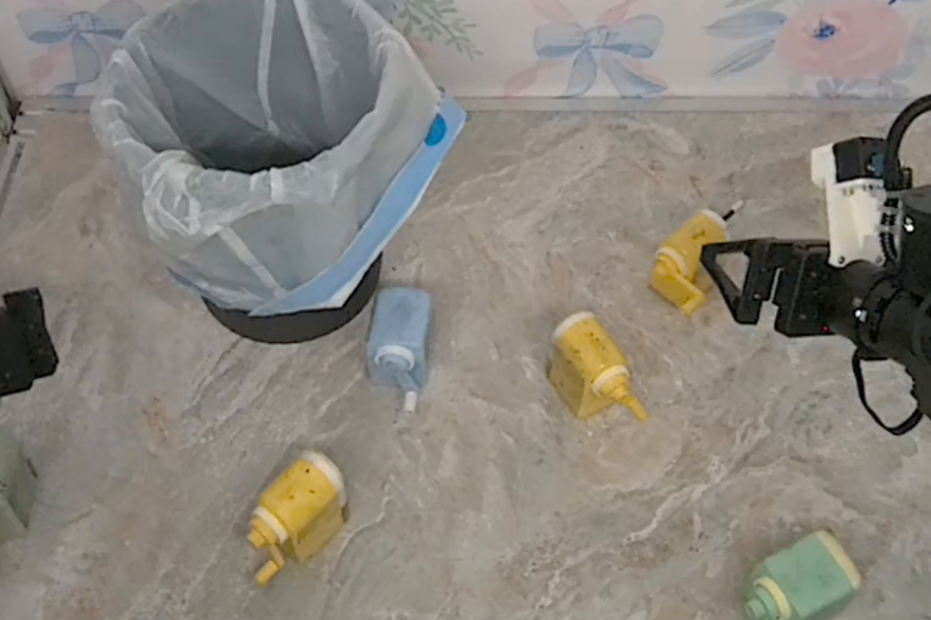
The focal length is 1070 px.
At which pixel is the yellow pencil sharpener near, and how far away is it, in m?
(300, 515), 0.848 m
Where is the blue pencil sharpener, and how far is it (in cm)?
(402, 320), 95.9 cm
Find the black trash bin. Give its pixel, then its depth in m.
(271, 330), 1.034 m
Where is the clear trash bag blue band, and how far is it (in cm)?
(289, 131), 103.1 cm
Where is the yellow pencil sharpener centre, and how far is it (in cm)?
(587, 368), 93.2 cm
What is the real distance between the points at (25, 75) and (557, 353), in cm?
71.5
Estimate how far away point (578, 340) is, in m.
0.942
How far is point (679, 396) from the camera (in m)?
1.000
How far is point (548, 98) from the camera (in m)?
1.273
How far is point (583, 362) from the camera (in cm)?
93.5
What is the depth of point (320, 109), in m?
0.996
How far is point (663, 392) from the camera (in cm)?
100.3
